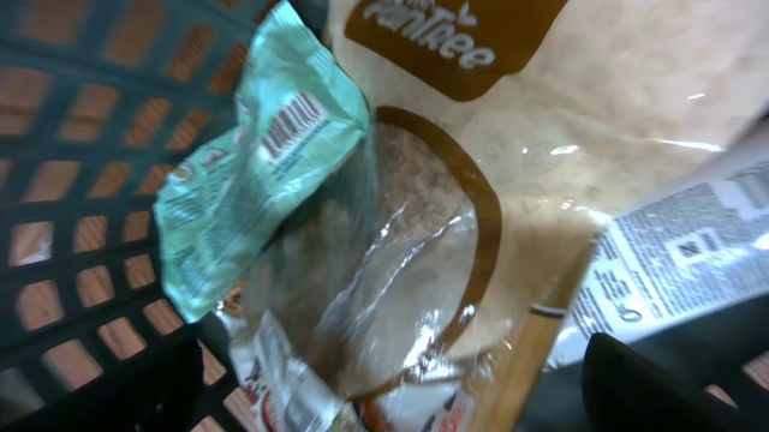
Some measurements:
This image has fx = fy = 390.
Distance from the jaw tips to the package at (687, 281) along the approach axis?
The axial distance from the jaws to the package at (687, 281) is 3.9 cm.

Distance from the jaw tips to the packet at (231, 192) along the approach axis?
The axial distance from the jaws to the packet at (231, 192) is 8.6 cm.

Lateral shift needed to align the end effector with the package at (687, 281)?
In the left-right direction, the package at (687, 281) is displaced from the claw by 10.5 cm to the right.

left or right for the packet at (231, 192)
Relative to my fingers, the packet at (231, 192) is on my left.

